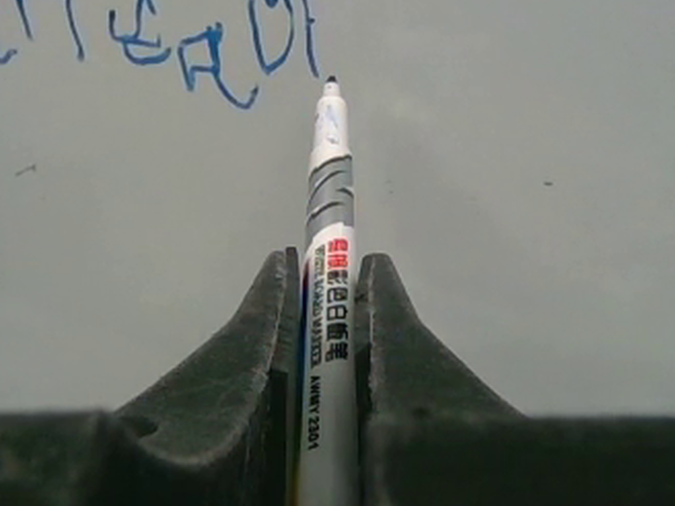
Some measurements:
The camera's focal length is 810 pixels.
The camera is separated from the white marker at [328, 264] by 14.2 cm.
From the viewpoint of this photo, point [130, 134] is 25.3 cm away.
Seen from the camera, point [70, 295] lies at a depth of 29.6 cm.
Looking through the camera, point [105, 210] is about 27.2 cm away.
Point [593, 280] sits 22.5 cm from the camera.
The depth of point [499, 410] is 8.4 cm.
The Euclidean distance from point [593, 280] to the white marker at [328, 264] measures 11.1 cm.
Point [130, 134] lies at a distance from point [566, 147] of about 13.3 cm.
